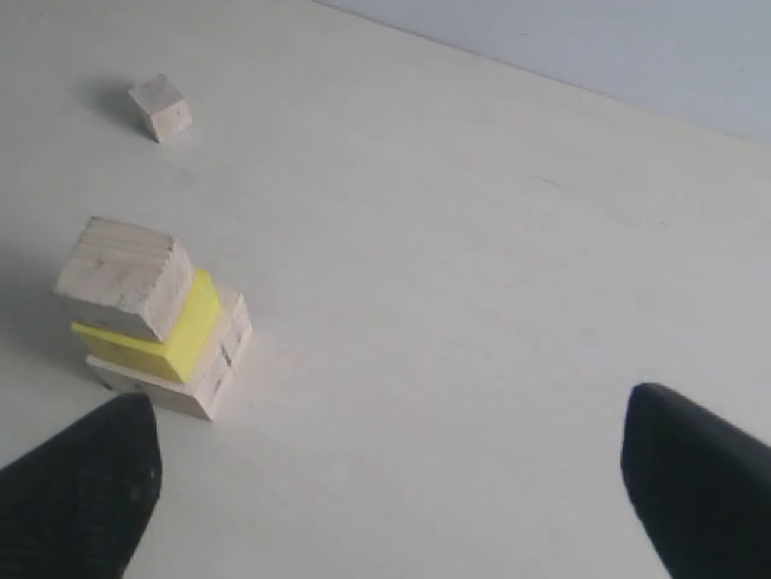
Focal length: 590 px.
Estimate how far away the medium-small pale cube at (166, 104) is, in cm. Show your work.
Actual size ≈ 4.1 cm
Edges: (143, 117), (182, 96)
Size in the image = √((182 - 143)² + (117 - 96)²) = 44 px
Distance = focal length · actual size / size in the image = 590 · 4.1 / 44 = 55.0 cm
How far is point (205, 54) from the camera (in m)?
0.65
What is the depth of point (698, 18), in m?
0.56
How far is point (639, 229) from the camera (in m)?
0.59
